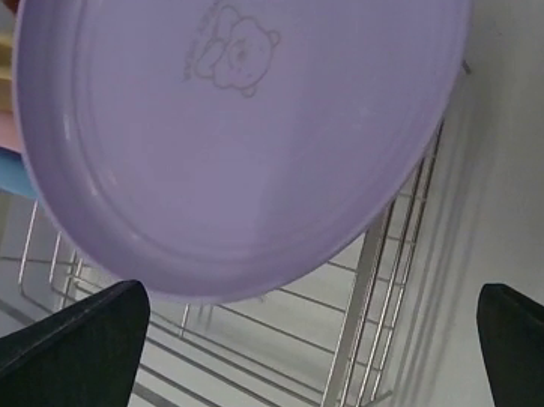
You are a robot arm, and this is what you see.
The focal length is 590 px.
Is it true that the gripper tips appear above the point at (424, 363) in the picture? Yes.
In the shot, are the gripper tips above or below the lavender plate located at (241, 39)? Below.
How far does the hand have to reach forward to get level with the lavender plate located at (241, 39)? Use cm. About 11.9 centimetres.
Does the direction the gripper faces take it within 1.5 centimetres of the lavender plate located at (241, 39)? No.
